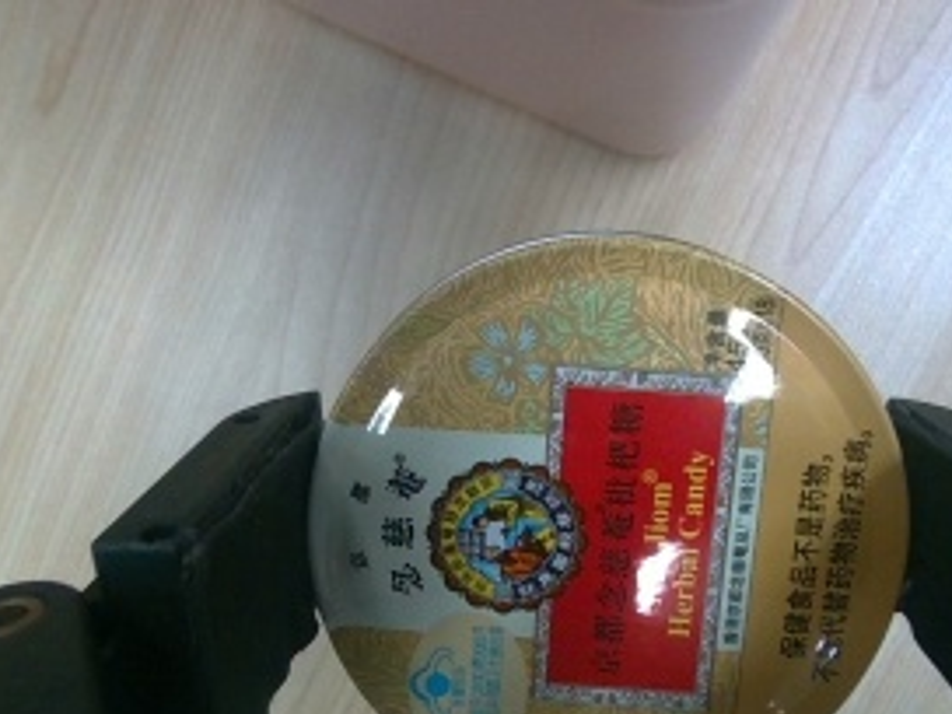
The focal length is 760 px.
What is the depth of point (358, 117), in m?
0.222
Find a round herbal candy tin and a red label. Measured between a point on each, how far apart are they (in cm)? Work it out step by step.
Round herbal candy tin: pixel (614, 516), depth ≈ 8.5 cm
Red label: pixel (638, 435), depth ≈ 8.4 cm
Difference across the image ≈ 0.9 cm
Depth difference = 8.5 - 8.4 = 0.1 cm
Straight-line distance = √(difference across the image² + depth difference²) = √(0.9² + 0.1²) = 0.9 cm
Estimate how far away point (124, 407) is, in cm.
24.3
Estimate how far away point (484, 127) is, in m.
0.219
